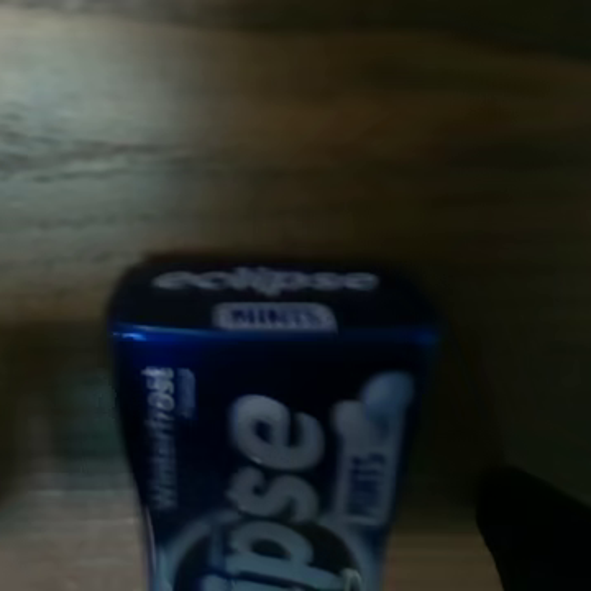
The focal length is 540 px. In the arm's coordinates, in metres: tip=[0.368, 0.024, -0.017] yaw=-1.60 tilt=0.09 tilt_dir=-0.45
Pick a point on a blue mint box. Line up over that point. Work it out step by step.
Blue mint box: pixel (271, 412)
Going straight down, the gripper lands at: (236, 465)
Offset right in the image ≈ 0.003 m
Offset up in the image ≈ 0.029 m
Image right, in the arm's axes = (cos(yaw), sin(yaw)) = (cos(-1.60), sin(-1.60)) = (-0.029, -1.000)
Image up, in the arm's axes = (-sin(yaw), cos(yaw)) = (1.000, -0.029)
Move = offset right × image right + offset up × image up = 0.003 × (-0.029, -1.000) + 0.029 × (1.000, -0.029) = (0.029, -0.004) m
New position = tip + move = (0.368, 0.024) + (0.029, -0.004) = (0.397, 0.020) m
Distance to move = √(0.029² + (-0.004)²) = 0.029 m
Lined up before the move (within 0.02 m)? 0.029 ≥ 0.02, so no
